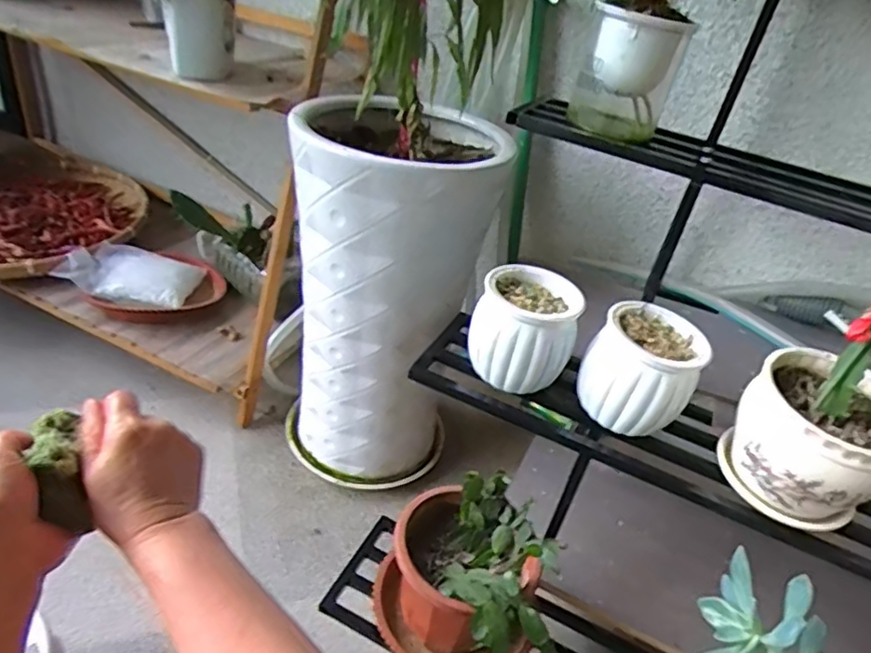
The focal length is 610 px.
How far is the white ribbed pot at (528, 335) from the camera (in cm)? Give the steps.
Opposite edges: (544, 268), (503, 391)
Real size ≈ 13.9 cm
Size in the image = √((544 - 503)² + (391 - 268)²) = 130 px
Depth = focal length × real size / size in the image = 610 × 13.9 / 130 = 65.2 cm
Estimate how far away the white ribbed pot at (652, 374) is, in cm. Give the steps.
Opposite edges: (671, 311), (608, 430)
Real size ≈ 13.8 cm
Size in the image = √((671 - 608)² + (430 - 311)²) = 135 px
Depth = focal length × real size / size in the image = 610 × 13.8 / 135 = 62.4 cm
